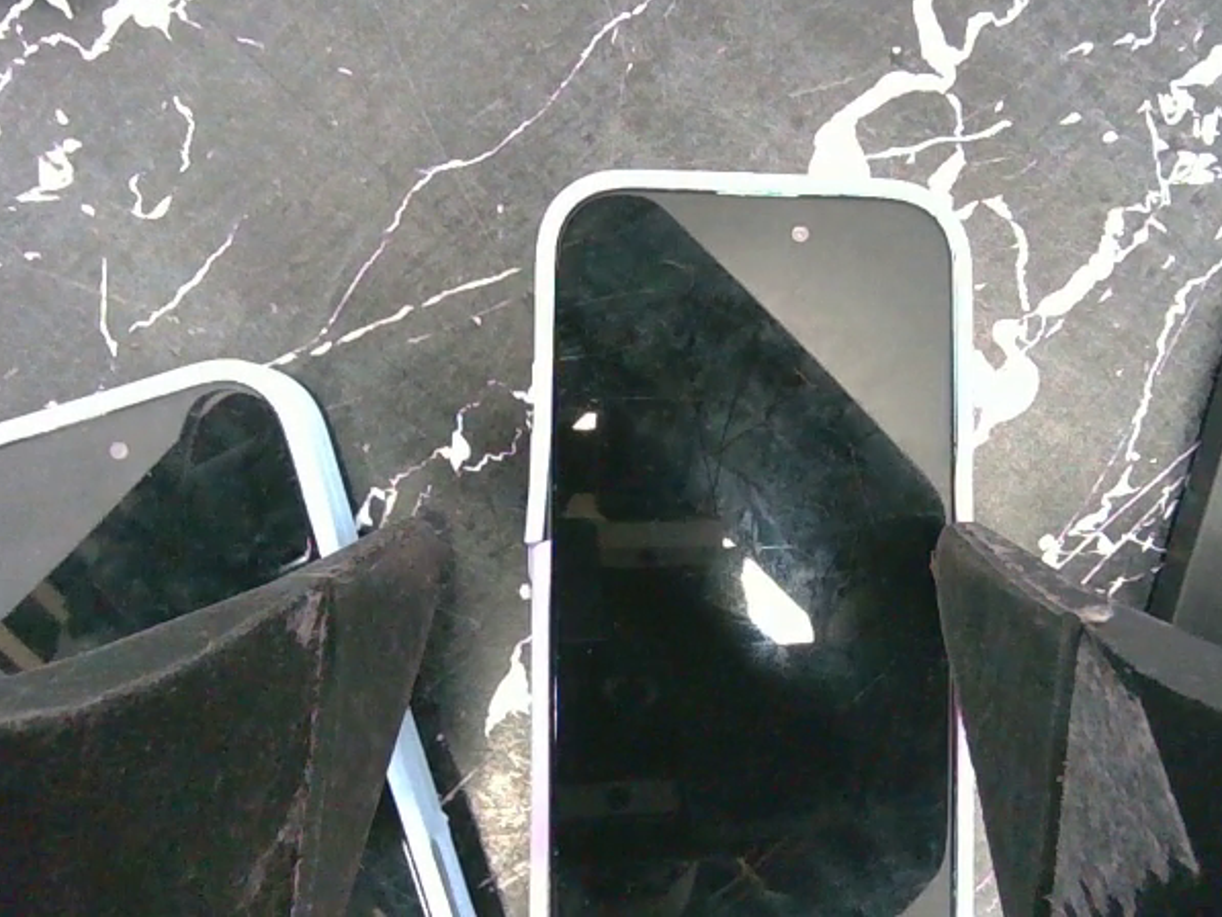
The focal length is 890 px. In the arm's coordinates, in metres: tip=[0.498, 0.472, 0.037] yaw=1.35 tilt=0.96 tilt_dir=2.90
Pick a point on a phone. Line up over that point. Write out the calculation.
Phone: at (756, 784)
Spot straight below the gripper: (683, 539)
Error right in the image ≈ 0.013 m
Error up in the image ≈ -0.042 m
Image right, in the arm's axes = (cos(yaw), sin(yaw)) = (cos(1.35), sin(1.35)) = (0.219, 0.976)
Image up, in the arm's axes = (-sin(yaw), cos(yaw)) = (-0.976, 0.219)
Move = error right × image right + error up × image up = 0.013 × (0.219, 0.976) + (-0.042) × (-0.976, 0.219) = (0.044, 0.003) m
Target = tip + move = (0.498, 0.472) + (0.044, 0.003) = (0.542, 0.475) m
Distance to move = √(0.044² + 0.003²) = 0.044 m
Lined up before the move (within 0.02 m)? 0.044 ≥ 0.02, so no
